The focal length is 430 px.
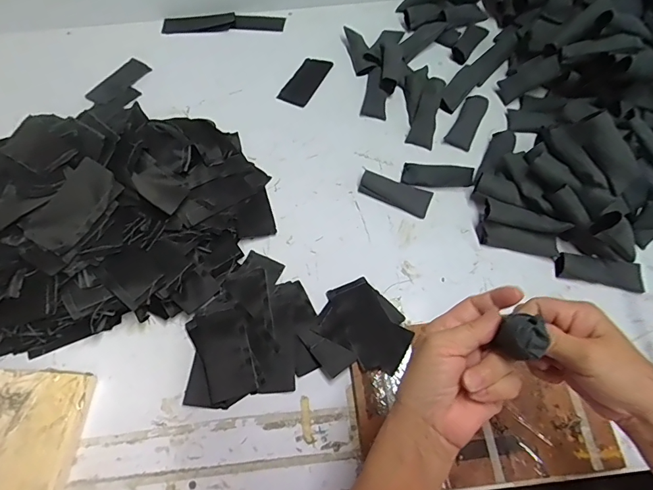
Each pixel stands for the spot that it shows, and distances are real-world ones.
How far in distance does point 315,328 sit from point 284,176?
0.821 feet

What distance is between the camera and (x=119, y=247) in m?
0.525

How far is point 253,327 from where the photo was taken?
53.7cm

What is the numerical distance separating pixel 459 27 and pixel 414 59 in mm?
107

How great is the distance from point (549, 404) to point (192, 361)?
416 mm

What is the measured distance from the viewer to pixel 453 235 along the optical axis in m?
0.602

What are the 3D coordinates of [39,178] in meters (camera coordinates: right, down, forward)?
(-0.350, -0.081, 0.525)

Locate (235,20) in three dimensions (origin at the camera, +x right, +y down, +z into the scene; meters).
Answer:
(-0.180, -0.446, 0.858)

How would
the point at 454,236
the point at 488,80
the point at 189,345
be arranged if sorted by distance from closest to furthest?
the point at 189,345
the point at 454,236
the point at 488,80

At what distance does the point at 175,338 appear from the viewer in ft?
1.769

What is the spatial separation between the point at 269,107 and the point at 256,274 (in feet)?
1.032

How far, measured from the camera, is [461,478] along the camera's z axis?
0.453 meters

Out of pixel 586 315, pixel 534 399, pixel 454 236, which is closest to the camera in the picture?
pixel 586 315

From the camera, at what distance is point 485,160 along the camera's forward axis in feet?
2.121

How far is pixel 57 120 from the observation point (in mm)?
616

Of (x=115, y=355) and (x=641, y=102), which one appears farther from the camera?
(x=641, y=102)

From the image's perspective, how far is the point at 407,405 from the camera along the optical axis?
0.296 metres

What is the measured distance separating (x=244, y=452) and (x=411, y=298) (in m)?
0.269

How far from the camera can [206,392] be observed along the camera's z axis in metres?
0.507

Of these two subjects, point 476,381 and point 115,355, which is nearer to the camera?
point 476,381

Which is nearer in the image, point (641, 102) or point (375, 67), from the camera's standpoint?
point (641, 102)

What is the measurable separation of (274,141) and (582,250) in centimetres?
47.8

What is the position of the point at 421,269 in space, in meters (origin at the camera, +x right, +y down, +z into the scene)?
(0.128, 0.032, 0.578)
